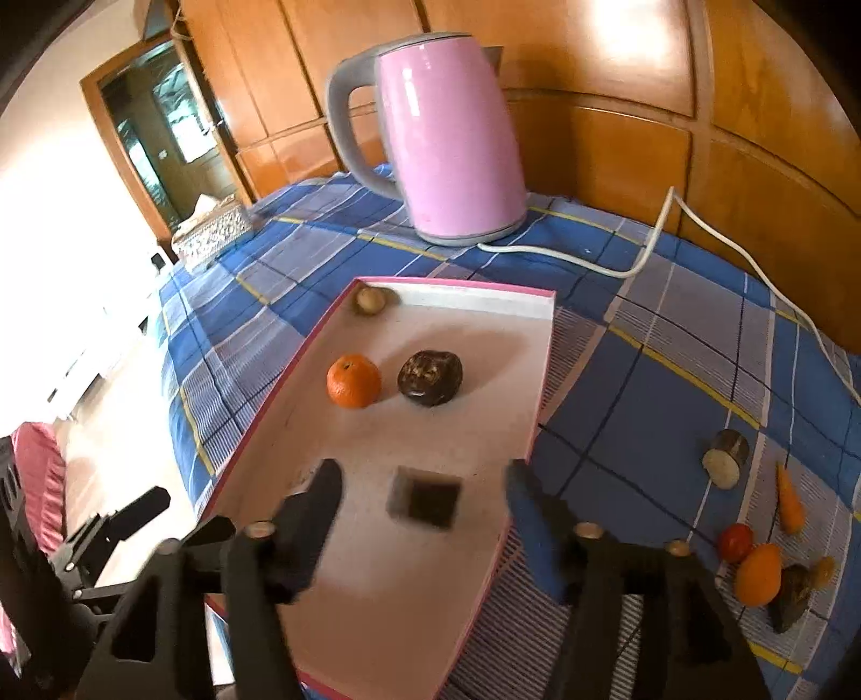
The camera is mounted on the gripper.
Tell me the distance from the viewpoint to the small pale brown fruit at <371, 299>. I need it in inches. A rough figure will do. 11 in
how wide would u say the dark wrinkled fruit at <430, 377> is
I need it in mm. 45 mm
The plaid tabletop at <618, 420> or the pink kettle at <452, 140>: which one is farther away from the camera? the pink kettle
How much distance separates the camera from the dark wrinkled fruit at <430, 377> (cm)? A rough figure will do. 22 cm
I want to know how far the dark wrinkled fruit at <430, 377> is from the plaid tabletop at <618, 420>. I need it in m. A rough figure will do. 0.13 m
